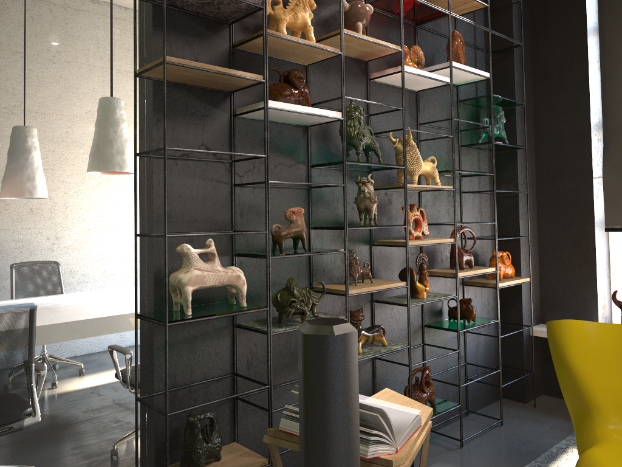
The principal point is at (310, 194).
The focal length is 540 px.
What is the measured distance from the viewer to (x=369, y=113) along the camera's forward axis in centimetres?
327

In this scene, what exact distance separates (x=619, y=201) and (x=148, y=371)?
3.41 meters

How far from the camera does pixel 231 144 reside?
102 inches

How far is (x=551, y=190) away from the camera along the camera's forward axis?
4.26 m

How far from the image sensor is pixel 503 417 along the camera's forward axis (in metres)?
3.83

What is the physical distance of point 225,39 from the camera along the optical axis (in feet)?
8.52

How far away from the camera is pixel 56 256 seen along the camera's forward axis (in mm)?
2096

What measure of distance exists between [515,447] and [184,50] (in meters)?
3.02

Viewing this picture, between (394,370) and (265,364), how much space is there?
103cm

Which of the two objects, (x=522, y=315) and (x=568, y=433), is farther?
(x=522, y=315)

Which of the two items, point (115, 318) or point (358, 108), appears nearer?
point (115, 318)

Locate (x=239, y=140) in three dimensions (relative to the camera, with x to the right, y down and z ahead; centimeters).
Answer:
(-35, -27, 262)

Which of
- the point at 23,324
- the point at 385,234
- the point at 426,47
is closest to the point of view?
the point at 23,324

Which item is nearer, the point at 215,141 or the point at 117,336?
the point at 117,336

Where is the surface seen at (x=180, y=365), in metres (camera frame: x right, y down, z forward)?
(-0.58, 0.75, 2.36)

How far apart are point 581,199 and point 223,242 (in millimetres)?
2926

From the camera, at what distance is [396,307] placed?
3.39 meters

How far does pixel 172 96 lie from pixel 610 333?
247cm

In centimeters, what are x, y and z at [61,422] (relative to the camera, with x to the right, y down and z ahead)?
(-97, 88, 208)

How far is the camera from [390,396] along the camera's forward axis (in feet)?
8.23

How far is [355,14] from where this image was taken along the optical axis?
2.94 metres

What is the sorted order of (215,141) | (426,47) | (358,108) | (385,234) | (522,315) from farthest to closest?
(522,315)
(426,47)
(385,234)
(358,108)
(215,141)

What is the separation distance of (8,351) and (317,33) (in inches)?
84.5
